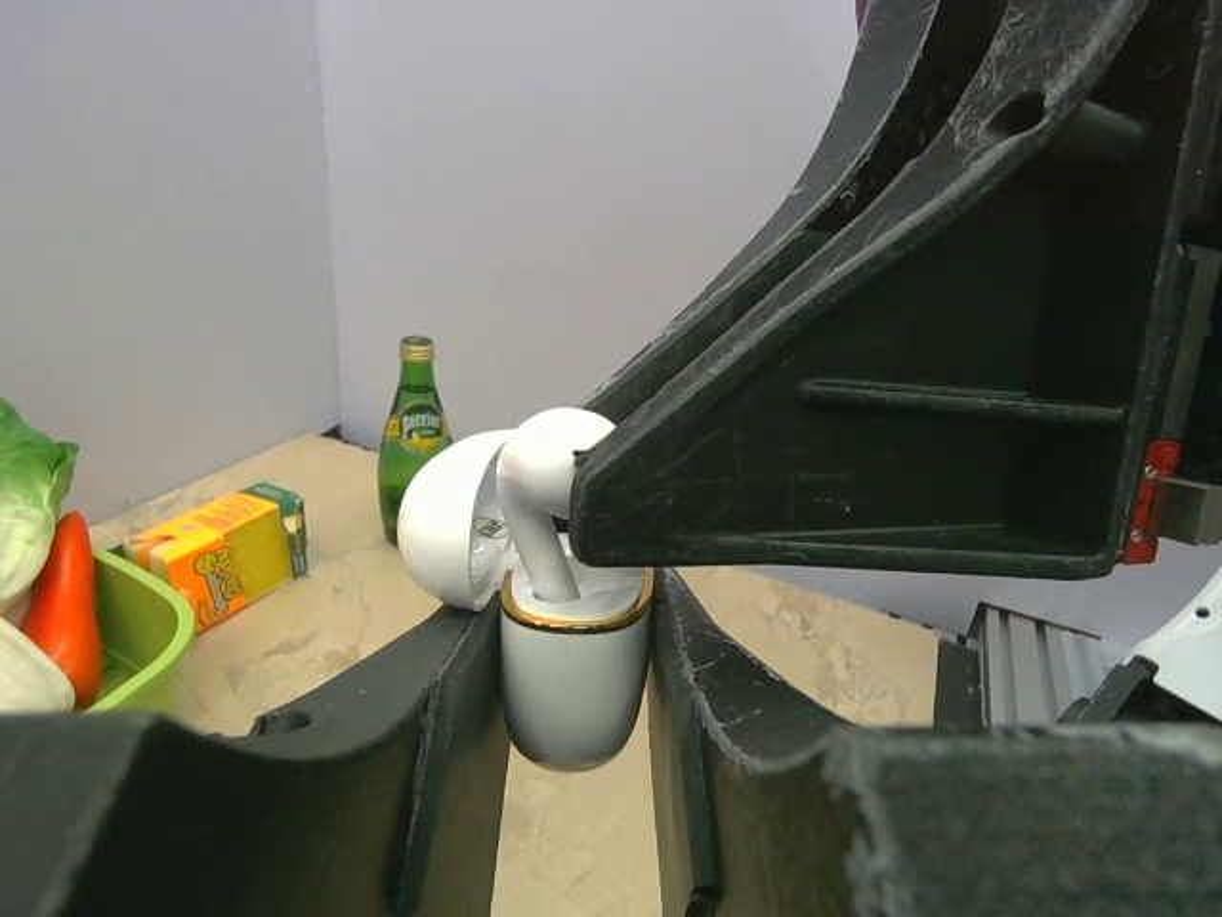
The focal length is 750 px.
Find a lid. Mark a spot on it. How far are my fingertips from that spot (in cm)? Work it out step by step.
Where the fingertips would meet: pixel (582, 587), depth ~ 14.8 cm
Lid: pixel (455, 545), depth ~ 10.2 cm
Forward = object depth - fingertip depth = 10.2 - 14.8 = -4.6 cm
Right of the fingertips ~ -1.5 cm
Down from the fingertips ~ -1.3 cm
Total distance = sqrt(forward**2 + right**2 + down**2) = sqrt((-4.6)**2 + (-1.5)**2 + (-1.3)**2) = 5.0 cm
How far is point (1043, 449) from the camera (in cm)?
11.3
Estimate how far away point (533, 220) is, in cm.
70.9
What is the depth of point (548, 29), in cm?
63.9
